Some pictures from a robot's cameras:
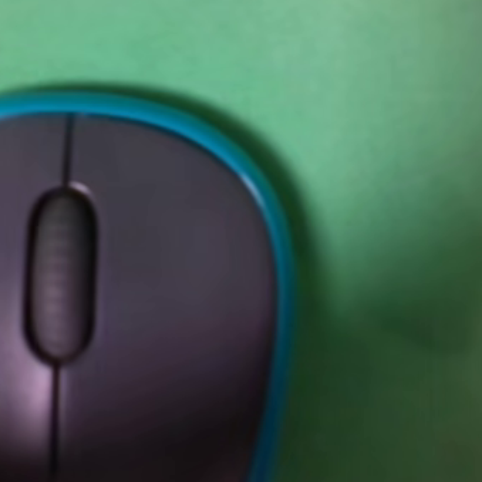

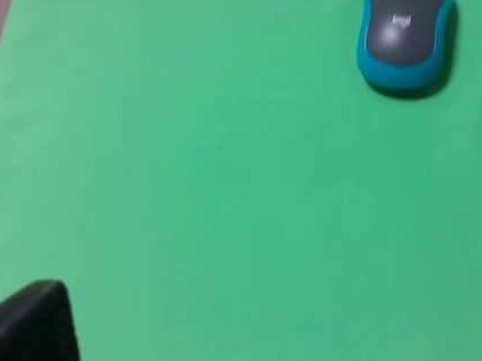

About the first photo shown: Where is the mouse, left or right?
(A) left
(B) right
A
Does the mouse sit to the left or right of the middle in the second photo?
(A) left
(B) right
B
